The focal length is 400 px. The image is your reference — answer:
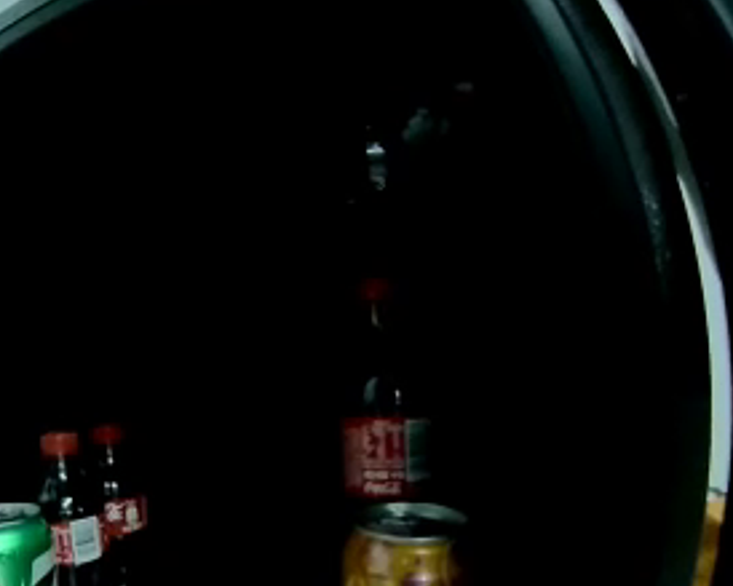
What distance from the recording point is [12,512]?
14.4 centimetres

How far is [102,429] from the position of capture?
25.7 centimetres

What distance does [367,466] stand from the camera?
219mm

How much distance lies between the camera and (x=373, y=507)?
200mm

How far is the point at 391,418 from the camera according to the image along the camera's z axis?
0.731ft

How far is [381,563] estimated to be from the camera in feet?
0.498

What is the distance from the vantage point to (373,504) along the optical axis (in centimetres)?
21.2

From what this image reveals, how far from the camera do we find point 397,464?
0.705ft
